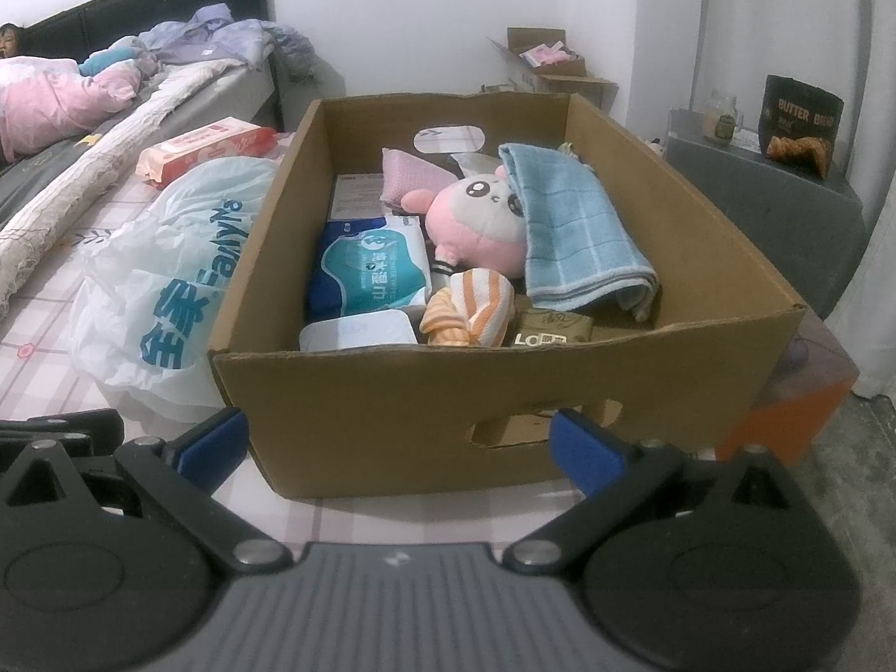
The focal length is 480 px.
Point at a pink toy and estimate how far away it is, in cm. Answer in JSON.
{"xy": [477, 217], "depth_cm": 35.8}
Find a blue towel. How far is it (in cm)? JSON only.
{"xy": [582, 257], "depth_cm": 33.9}
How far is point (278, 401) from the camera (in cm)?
19.7
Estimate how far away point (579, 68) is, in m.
1.547
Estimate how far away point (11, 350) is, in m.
0.352
